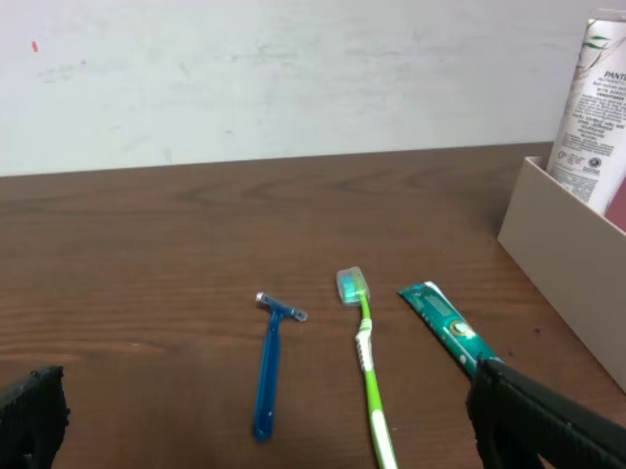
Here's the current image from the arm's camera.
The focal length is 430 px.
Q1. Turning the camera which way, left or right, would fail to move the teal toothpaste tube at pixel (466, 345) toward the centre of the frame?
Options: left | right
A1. left

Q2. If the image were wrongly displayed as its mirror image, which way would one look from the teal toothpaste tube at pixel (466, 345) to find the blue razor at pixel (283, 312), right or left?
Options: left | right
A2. right

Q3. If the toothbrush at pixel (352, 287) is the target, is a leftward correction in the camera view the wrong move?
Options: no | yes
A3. yes

